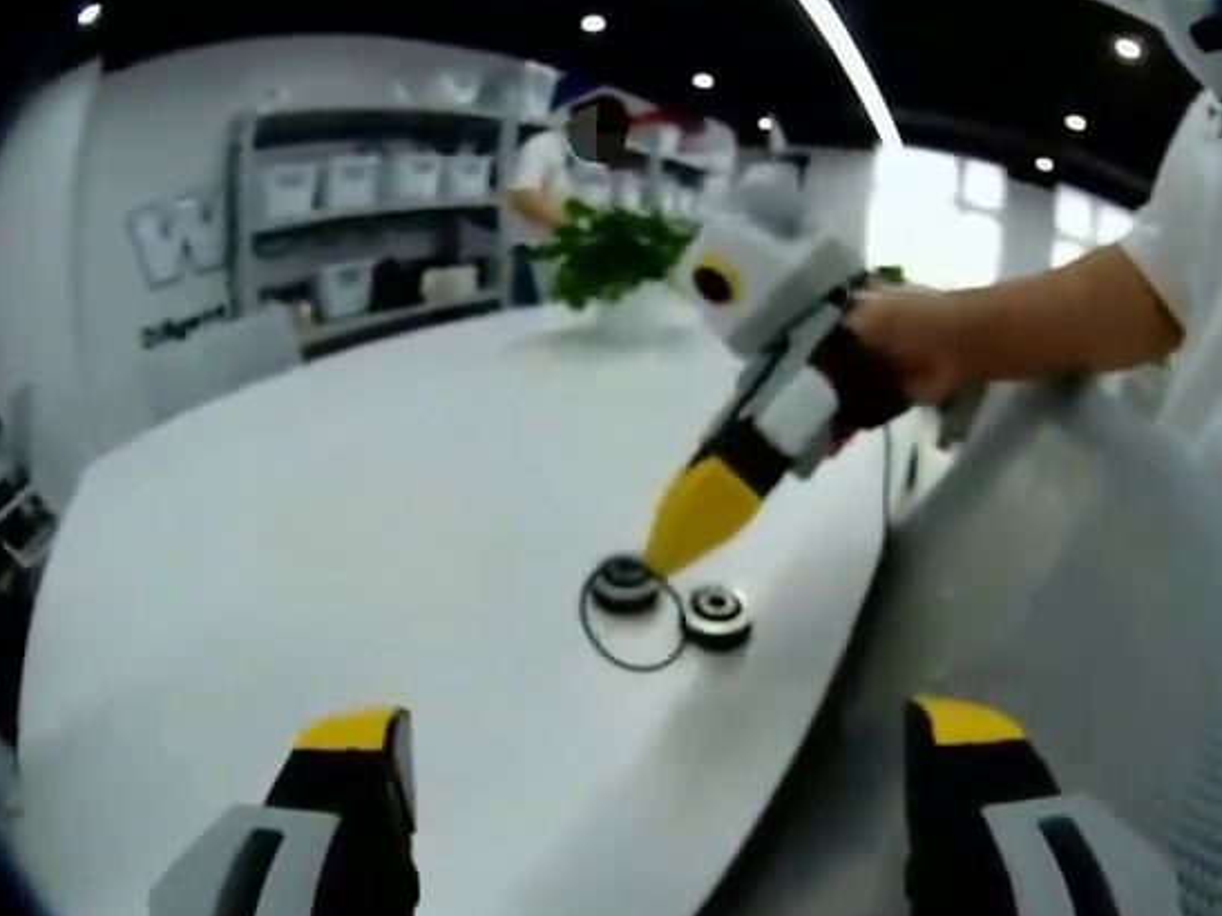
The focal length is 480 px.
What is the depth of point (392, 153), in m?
1.876
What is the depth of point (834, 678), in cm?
23.8
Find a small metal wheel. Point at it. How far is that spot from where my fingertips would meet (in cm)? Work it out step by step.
Where the fingertips would meet: pixel (662, 714), depth ≈ 11.6 cm
Small metal wheel: pixel (718, 622), depth ≈ 25.1 cm
Ahead = object depth - fingertip depth = 25.1 - 11.6 = 13.5 cm
Right of the fingertips ≈ 3.4 cm
Down from the fingertips ≈ 1.2 cm
Straight-line distance = √(ahead² + right² + down²) = √(13.5² + 3.4² + 1.2²) = 14.0 cm
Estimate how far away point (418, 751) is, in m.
0.184
